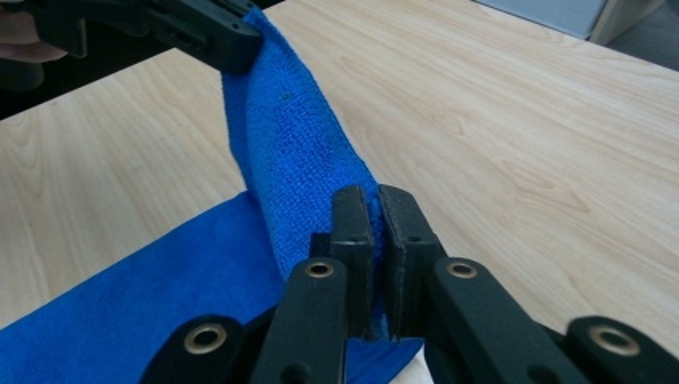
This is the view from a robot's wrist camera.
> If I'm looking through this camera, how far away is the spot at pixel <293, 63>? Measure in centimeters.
13.6 cm.
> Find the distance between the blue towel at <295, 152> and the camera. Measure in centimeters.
11.5 cm.
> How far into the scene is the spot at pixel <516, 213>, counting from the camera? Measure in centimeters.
22.4 cm.
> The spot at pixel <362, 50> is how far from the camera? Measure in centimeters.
36.1 cm.
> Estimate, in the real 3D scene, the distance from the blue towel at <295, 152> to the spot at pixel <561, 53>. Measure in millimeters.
331 mm.
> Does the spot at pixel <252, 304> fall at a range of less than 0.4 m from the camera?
Yep.
